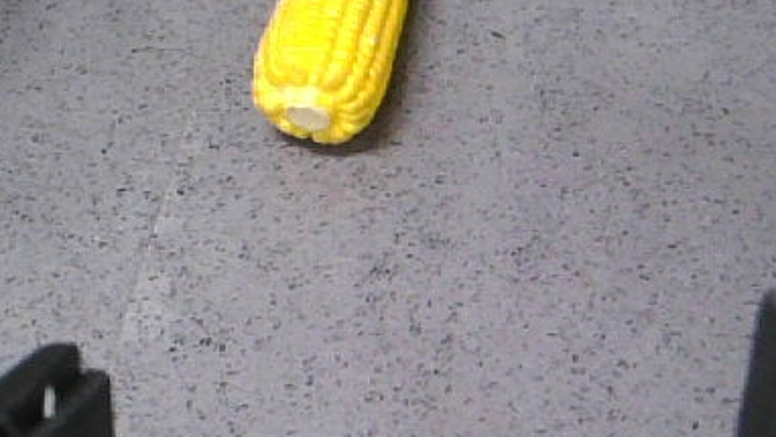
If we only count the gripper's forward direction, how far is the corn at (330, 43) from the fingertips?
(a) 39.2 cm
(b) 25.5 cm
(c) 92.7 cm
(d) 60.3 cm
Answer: (b) 25.5 cm
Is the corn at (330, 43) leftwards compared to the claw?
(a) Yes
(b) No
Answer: (a) Yes
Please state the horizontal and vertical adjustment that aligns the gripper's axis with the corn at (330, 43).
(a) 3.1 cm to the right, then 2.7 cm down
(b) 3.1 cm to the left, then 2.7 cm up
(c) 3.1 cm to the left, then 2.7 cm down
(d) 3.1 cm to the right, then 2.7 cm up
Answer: (c) 3.1 cm to the left, then 2.7 cm down
